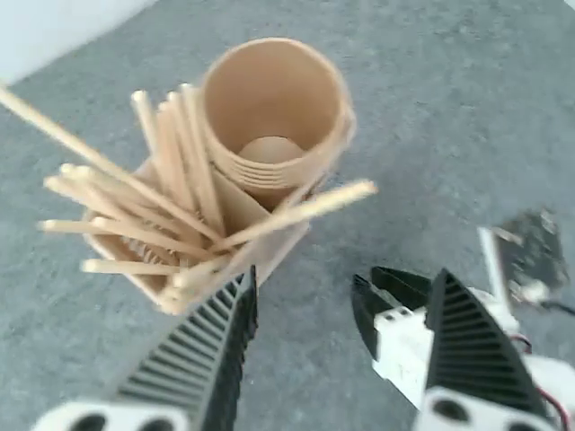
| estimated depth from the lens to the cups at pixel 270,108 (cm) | 25.6 |
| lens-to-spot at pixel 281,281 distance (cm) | 35.2 |
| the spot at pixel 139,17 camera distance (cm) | 45.2 |
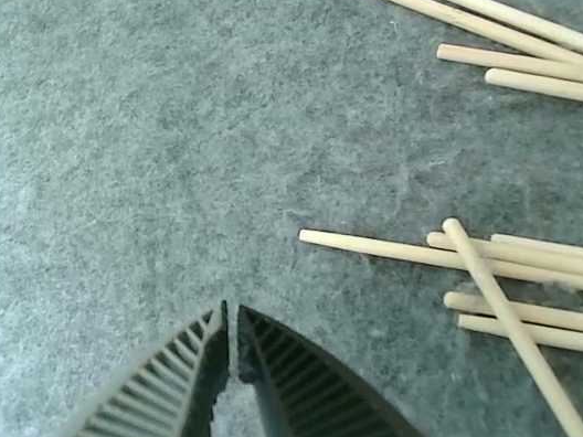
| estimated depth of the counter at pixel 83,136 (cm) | 23.6 |
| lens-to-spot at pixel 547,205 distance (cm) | 17.6 |
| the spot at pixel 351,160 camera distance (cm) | 19.9 |
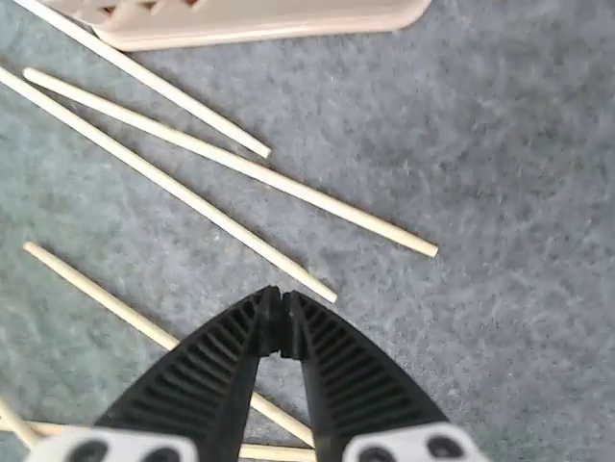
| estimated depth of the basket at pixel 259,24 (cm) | 17.2 |
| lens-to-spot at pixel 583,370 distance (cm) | 17.2 |
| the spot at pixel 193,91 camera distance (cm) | 18.4 |
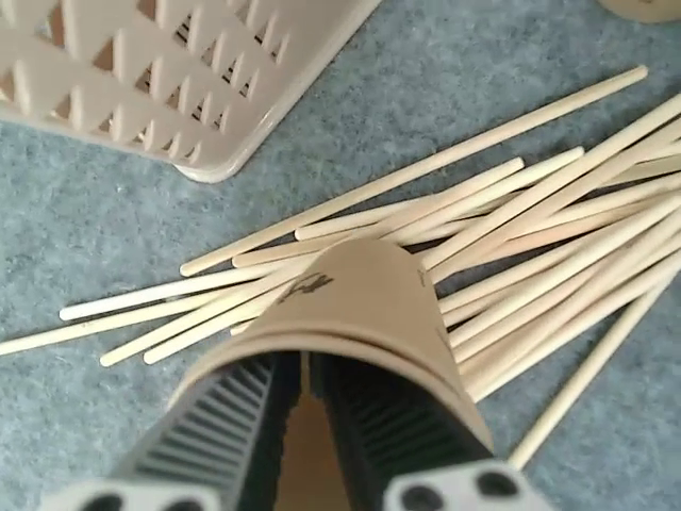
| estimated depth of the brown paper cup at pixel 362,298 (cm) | 11.5 |
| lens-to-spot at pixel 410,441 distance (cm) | 8.4 |
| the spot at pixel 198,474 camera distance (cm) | 7.5 |
